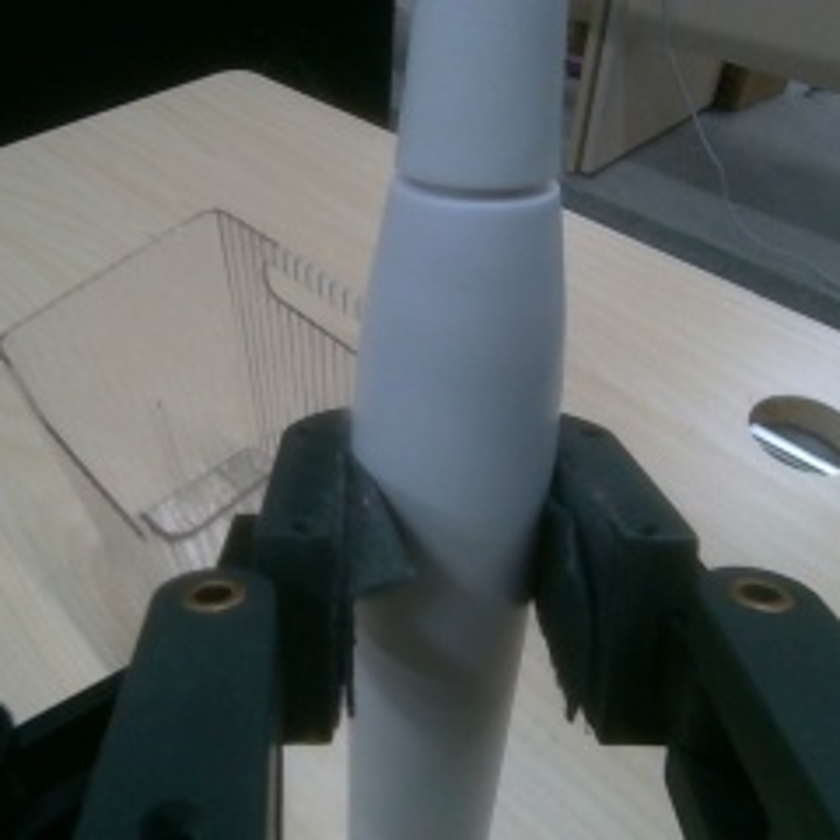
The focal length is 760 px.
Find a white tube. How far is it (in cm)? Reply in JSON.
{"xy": [460, 330], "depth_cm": 7.8}
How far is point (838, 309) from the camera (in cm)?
141.6
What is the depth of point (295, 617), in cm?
7.4
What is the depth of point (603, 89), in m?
1.629
